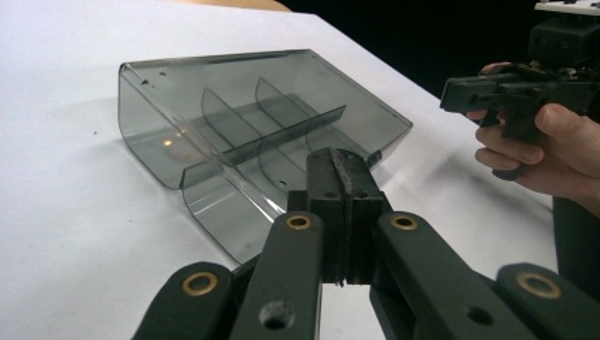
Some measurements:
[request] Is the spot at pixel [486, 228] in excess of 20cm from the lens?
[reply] yes
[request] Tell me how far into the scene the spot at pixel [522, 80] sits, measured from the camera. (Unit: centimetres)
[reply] 27cm.
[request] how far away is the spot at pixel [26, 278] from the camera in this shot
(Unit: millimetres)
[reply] Around 119mm.
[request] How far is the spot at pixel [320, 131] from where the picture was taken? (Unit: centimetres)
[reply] Somewhere near 27cm.
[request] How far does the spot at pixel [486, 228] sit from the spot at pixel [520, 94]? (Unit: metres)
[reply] About 0.12m, straight-line.
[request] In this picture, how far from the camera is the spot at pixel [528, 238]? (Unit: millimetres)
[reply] Looks like 303mm.
